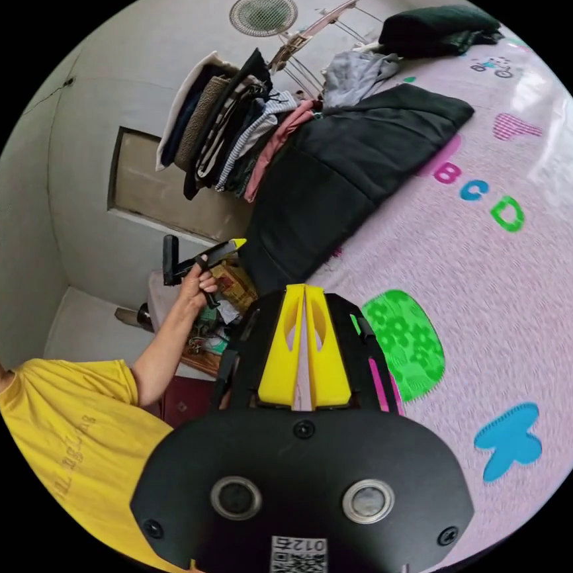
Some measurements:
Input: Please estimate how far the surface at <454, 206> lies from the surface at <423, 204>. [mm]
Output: About 53mm.
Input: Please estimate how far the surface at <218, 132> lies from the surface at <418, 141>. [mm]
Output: About 561mm.
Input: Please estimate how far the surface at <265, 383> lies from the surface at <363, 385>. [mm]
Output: About 36mm.
